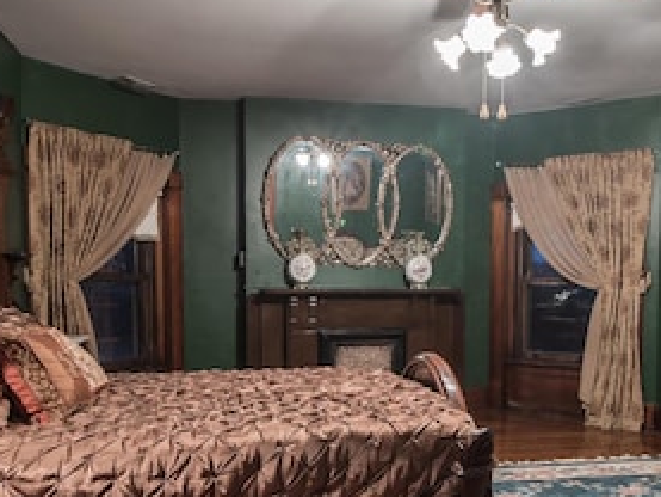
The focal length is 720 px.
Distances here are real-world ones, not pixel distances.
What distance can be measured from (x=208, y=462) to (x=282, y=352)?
12.6 feet

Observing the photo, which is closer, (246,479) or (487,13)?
(246,479)

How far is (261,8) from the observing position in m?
4.11

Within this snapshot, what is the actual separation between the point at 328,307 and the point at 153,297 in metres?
1.42

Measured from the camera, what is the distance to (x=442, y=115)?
6.45m

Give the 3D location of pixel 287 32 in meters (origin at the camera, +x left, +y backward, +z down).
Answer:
(0.24, -4.49, -1.25)

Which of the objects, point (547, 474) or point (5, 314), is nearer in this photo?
point (5, 314)

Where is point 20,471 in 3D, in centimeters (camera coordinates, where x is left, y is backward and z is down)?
(86, -201, 63)

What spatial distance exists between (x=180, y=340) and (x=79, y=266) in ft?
3.40

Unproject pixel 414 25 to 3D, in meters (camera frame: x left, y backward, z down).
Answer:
(-0.49, -4.27, -1.25)

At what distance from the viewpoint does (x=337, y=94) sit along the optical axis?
19.7ft

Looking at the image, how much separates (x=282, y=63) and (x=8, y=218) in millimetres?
2050

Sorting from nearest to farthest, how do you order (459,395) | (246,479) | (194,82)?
1. (246,479)
2. (459,395)
3. (194,82)

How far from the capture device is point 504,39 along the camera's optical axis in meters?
4.34

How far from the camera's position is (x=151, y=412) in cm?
261

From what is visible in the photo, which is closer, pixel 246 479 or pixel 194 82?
pixel 246 479

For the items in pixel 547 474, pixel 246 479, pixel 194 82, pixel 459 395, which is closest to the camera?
pixel 246 479

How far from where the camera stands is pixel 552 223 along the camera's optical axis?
6.27 metres

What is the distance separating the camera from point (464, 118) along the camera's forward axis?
653 centimetres

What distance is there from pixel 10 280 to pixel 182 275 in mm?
1668

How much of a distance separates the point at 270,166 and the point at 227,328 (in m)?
1.40

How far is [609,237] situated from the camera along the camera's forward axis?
5.92 m

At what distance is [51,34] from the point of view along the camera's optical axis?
4.68 meters
